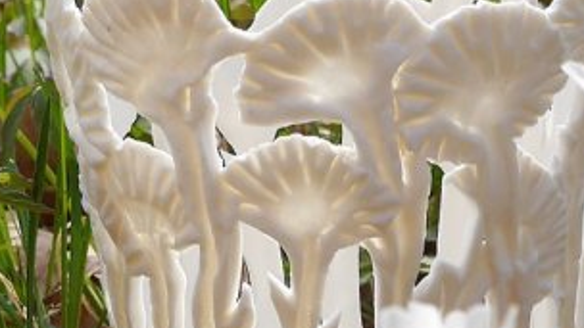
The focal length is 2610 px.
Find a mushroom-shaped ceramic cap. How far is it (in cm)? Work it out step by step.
Location: (329, 60)
Endpoints: (241, 104), (417, 16)
Apparent size = sqrt((417 - 241)^2 + (104 - 16)^2) = 197 px
Real size: about 3.1 cm
Depth = focal length * real size / apparent size = 2610 * 3.1 / 197 = 41.1 cm
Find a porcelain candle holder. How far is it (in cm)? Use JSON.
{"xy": [335, 210], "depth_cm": 42.1}
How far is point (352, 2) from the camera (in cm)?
40.4
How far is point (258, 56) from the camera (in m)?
0.412
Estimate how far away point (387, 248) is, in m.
0.432
